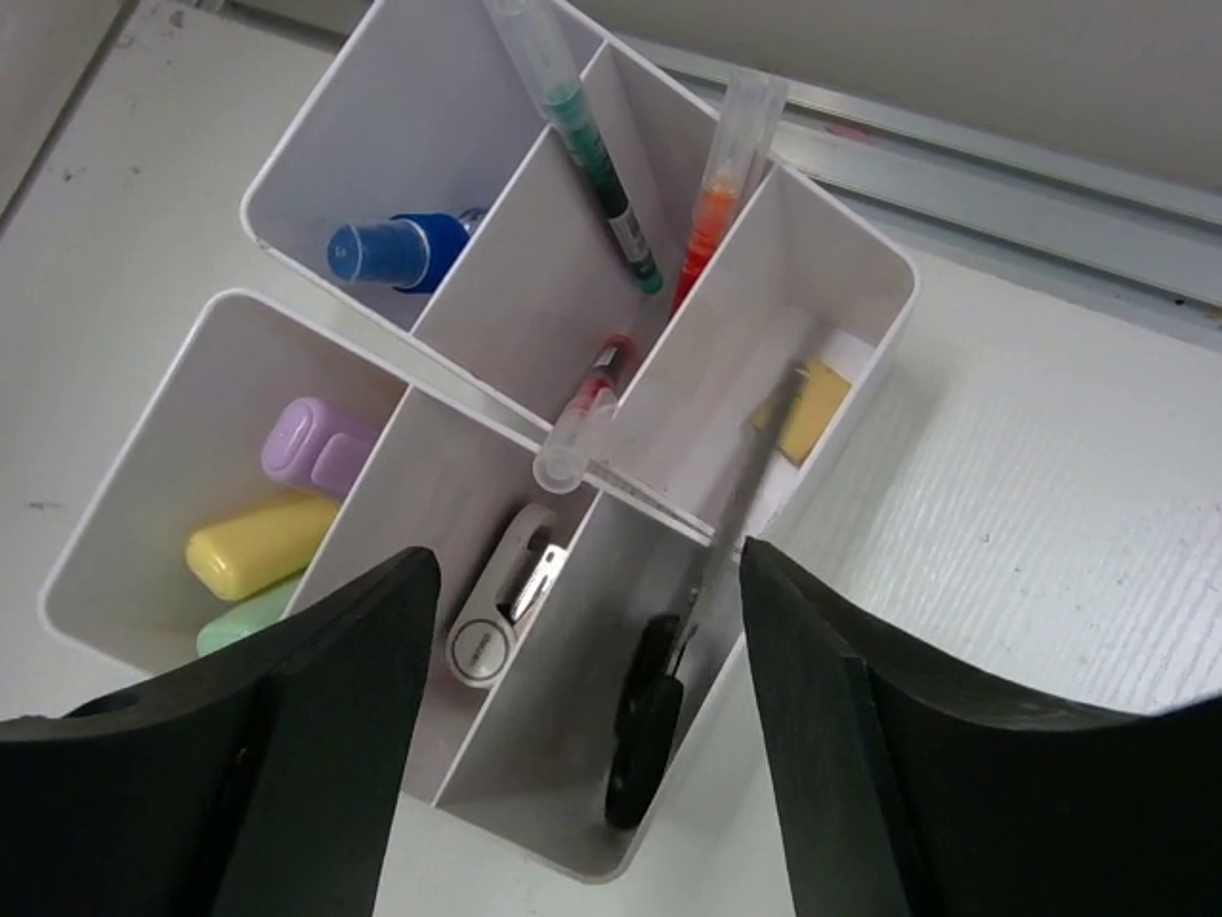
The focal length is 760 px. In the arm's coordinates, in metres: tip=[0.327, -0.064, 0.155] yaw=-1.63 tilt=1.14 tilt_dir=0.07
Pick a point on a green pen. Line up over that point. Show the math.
Green pen: pixel (583, 115)
Spot straight below the gripper: (687, 597)
Gap right in the image ≈ -0.005 m
Gap up in the image ≈ 0.112 m
Image right, in the arm's axes = (cos(yaw), sin(yaw)) = (cos(-1.63), sin(-1.63)) = (-0.059, -0.998)
Image up, in the arm's axes = (-sin(yaw), cos(yaw)) = (0.998, -0.059)
Move = gap right × image right + gap up × image up = -0.005 × (-0.059, -0.998) + 0.112 × (0.998, -0.059) = (0.112, -0.002) m
New position = tip + move = (0.327, -0.064) + (0.112, -0.002) = (0.439, -0.066) m
Distance to move = √(0.112² + (-0.002)²) = 0.112 m
Lined up already (within 0.02 m)? 0.112 ≥ 0.02, so no
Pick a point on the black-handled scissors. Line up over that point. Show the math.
Black-handled scissors: pixel (653, 717)
Spot straight below the gripper: (687, 597)
Gap right in the image ≈ -0.004 m
Gap up in the image ≈ -0.034 m
Image right, in the arm's axes = (cos(yaw), sin(yaw)) = (cos(-1.63), sin(-1.63)) = (-0.059, -0.998)
Image up, in the arm's axes = (-sin(yaw), cos(yaw)) = (0.998, -0.059)
Move = gap right × image right + gap up × image up = -0.004 × (-0.059, -0.998) + (-0.034) × (0.998, -0.059) = (-0.034, 0.006) m
New position = tip + move = (0.327, -0.064) + (-0.034, 0.006) = (0.293, -0.058) m
Distance to move = √((-0.034)² + 0.006²) = 0.035 m
Lined up already (within 0.02 m)? 0.035 ≥ 0.02, so no
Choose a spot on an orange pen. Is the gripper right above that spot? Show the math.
Orange pen: pixel (716, 182)
Spot straight below the gripper: (687, 597)
Gap right in the image ≈ 0.025 m
Gap up in the image ≈ 0.104 m
Image right, in the arm's axes = (cos(yaw), sin(yaw)) = (cos(-1.63), sin(-1.63)) = (-0.059, -0.998)
Image up, in the arm's axes = (-sin(yaw), cos(yaw)) = (0.998, -0.059)
Move = gap right × image right + gap up × image up = 0.025 × (-0.059, -0.998) + 0.104 × (0.998, -0.059) = (0.102, -0.031) m
New position = tip + move = (0.327, -0.064) + (0.102, -0.031) = (0.429, -0.095) m
Distance to move = √(0.102² + (-0.031)²) = 0.107 m
Lined up (within 0.02 m)? 0.107 ≥ 0.02, so no
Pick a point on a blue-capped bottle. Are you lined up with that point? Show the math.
Blue-capped bottle: pixel (398, 249)
Spot straight below the gripper: (687, 597)
Gap right in the image ≈ -0.056 m
Gap up in the image ≈ 0.086 m
Image right, in the arm's axes = (cos(yaw), sin(yaw)) = (cos(-1.63), sin(-1.63)) = (-0.059, -0.998)
Image up, in the arm's axes = (-sin(yaw), cos(yaw)) = (0.998, -0.059)
Move = gap right × image right + gap up × image up = -0.056 × (-0.059, -0.998) + 0.086 × (0.998, -0.059) = (0.089, 0.051) m
New position = tip + move = (0.327, -0.064) + (0.089, 0.051) = (0.416, -0.013) m
Distance to move = √(0.089² + 0.051²) = 0.103 m
Lined up (within 0.02 m)? 0.103 ≥ 0.02, so no
